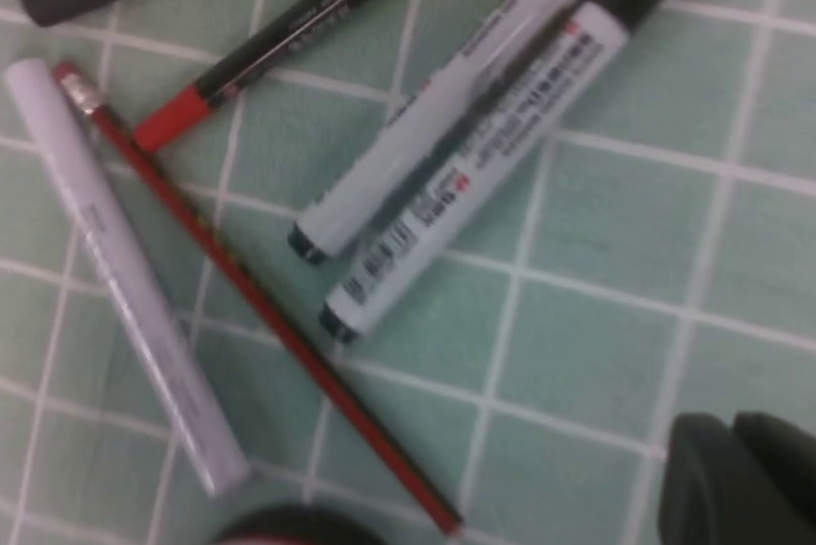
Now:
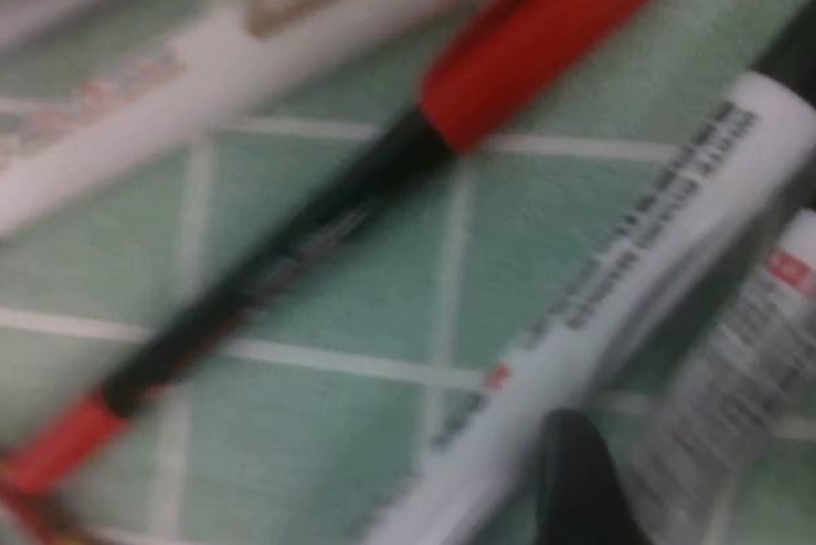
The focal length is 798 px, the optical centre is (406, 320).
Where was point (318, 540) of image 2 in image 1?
[313, 195]
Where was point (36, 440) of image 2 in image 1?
[149, 121]
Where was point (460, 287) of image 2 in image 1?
[414, 44]
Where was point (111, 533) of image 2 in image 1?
[191, 186]
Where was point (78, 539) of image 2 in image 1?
[168, 184]
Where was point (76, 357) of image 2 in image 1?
[178, 73]
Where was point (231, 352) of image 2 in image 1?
[274, 75]
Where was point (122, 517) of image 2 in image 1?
[195, 176]
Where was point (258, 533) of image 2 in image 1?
[278, 190]
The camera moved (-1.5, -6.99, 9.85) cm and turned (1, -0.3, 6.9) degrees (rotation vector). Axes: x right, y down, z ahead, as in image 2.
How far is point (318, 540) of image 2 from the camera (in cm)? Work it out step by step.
In image 1: (313, 195)
Lens distortion: small
With the camera's turn undone = (313, 195) rotated by (-1, 0.3, -6.9) degrees = (304, 221)
Disparity in y = 221 - 540 = -319 px
Pixels from centre = 221 - 320 = -99 px
Depth = (focal length * move down - pixels from centre * move ahead) / disparity = (798 * (-6.99) - (-99) * 9.85) / (-319) = (-5578.02 - (-975.15)) / (-319) = -4602.87 / (-319) = 14.4 cm
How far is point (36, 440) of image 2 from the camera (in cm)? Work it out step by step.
In image 1: (149, 121)
Lens distortion: small
With the camera's turn undone = (149, 121) rotated by (-1, 0.3, -6.9) degrees = (133, 168)
Disparity in y = 168 - 440 = -272 px
Pixels from centre = 168 - 320 = -152 px
Depth = (focal length * move down - pixels from centre * move ahead) / disparity = (798 * (-6.99) - (-152) * 9.85) / (-272) = (-5578.02 - (-1497.2)) / (-272) = -4080.82 / (-272) = 15.0 cm
